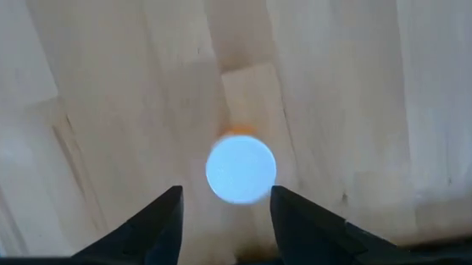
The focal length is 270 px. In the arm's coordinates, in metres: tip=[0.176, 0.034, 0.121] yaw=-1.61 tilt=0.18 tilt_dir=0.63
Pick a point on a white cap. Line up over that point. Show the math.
White cap: pixel (241, 169)
Where the gripper would land: (234, 156)
Error right in the image ≈ 0.004 m
Error up in the image ≈ -0.009 m
Image right, in the arm's axes = (cos(yaw), sin(yaw)) = (cos(-1.61), sin(-1.61)) = (-0.039, -0.999)
Image up, in the arm's axes = (-sin(yaw), cos(yaw)) = (0.999, -0.039)
Move = error right · image right + error up · image up = 0.004 · (-0.039, -0.999) + (-0.009) · (0.999, -0.039) = (-0.009, -0.004) m
New position = tip + move = (0.176, 0.034) + (-0.009, -0.004) = (0.167, 0.030) m
Distance to move = √((-0.009)² + (-0.004)²) = 0.010 m
Lined up already (within 0.02 m)? 0.010 < 0.02, so yes
